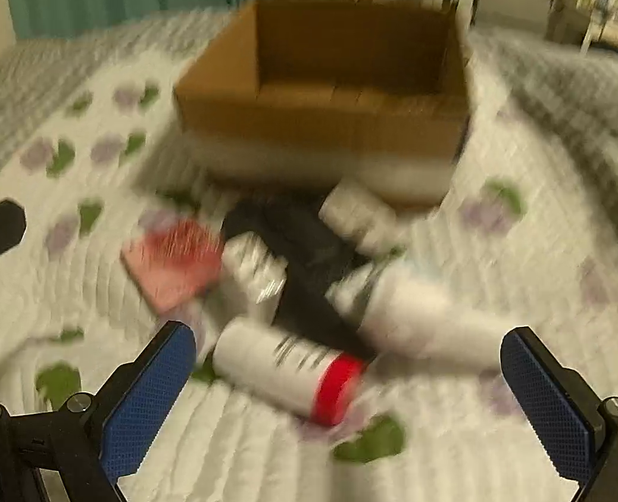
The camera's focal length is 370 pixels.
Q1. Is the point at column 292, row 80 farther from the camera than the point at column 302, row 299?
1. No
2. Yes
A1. 2

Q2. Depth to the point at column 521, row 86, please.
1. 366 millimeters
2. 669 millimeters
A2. 1

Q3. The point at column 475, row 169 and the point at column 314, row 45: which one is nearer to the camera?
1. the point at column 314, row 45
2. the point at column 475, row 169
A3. 2

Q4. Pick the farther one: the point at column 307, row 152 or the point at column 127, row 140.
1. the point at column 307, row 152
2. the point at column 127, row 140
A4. 2

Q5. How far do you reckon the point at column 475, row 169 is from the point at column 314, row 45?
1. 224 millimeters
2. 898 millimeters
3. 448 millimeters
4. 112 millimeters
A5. 1

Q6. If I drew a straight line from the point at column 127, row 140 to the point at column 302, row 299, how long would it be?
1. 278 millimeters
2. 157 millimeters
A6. 1

